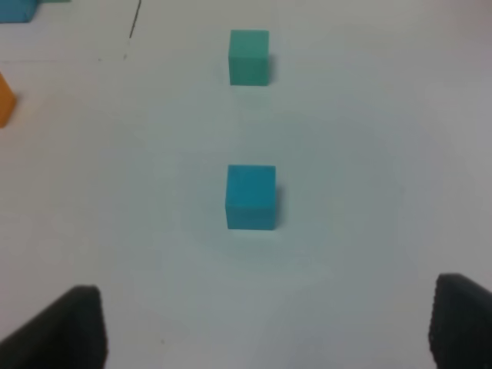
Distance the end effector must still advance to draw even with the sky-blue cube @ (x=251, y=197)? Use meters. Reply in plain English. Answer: The sky-blue cube @ (x=251, y=197) lies ahead of the gripper tips, along the gripper axis, by 0.243 m.
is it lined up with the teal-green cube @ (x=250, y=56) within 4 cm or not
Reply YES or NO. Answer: YES
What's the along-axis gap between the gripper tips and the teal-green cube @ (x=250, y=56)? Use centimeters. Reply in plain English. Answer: The approach depth from the fingertips to the teal-green cube @ (x=250, y=56) is about 38.9 cm.
